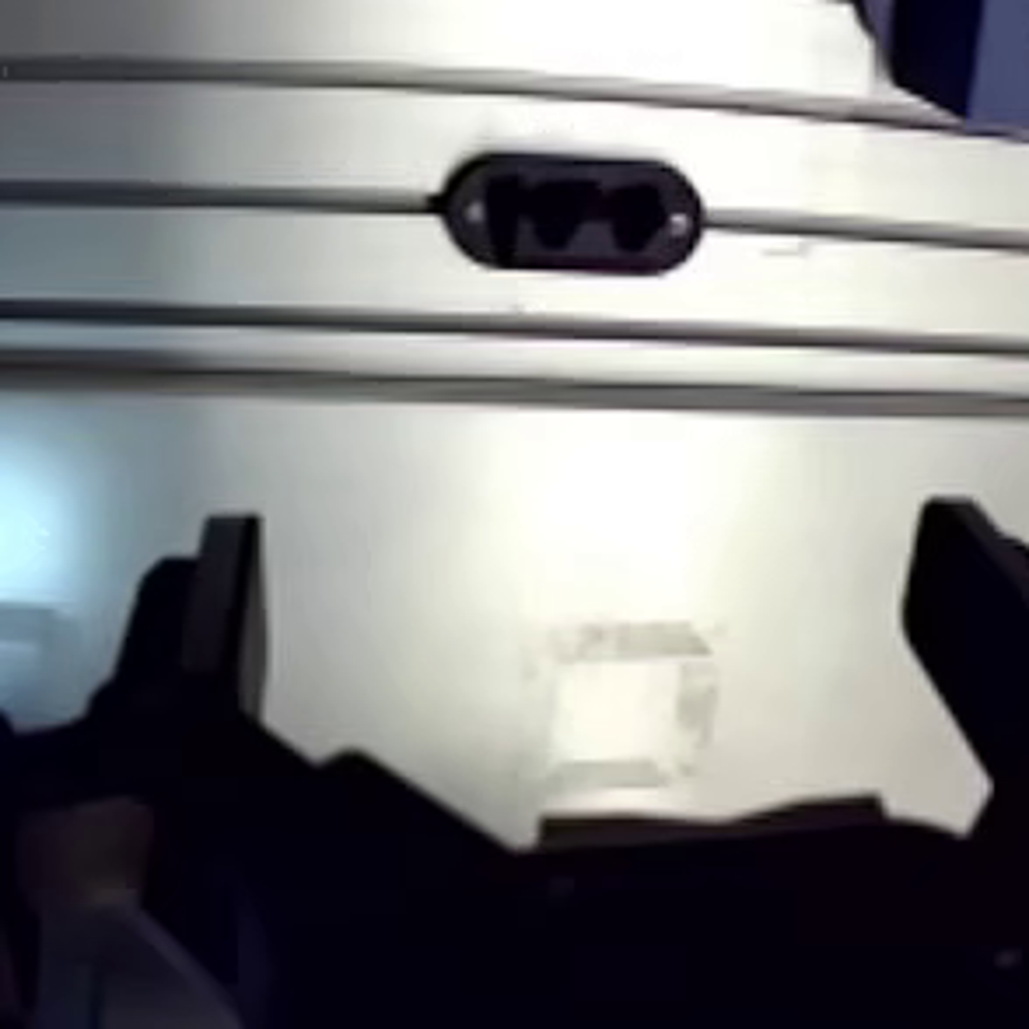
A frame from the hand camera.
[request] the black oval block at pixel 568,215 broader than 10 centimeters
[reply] No.
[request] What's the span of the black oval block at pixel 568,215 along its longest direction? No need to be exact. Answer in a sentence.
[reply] Tip to tip, the black oval block at pixel 568,215 measures about 11 centimeters.
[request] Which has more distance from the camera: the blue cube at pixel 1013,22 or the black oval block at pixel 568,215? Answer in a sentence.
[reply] Checking the black oval block at pixel 568,215 against the blue cube at pixel 1013,22, the farther from the camera turns out to be the black oval block.
